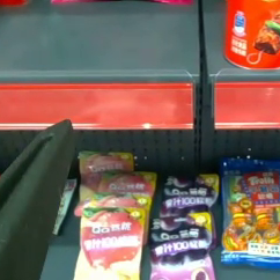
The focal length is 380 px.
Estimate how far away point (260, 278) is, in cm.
62.8
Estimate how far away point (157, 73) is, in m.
0.325
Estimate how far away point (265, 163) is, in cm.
77.4
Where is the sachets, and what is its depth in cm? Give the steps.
Pixel: (173, 233)
Edge pixels: (150, 236), (214, 237)
Size in pixels = sqrt((214 - 150)^2 + (237 - 236)^2) = 64 px
True size: about 11.4 cm
Distance from the camera = focal length * true size / size in pixels = 380 * 11.4 / 64 = 67.7 cm
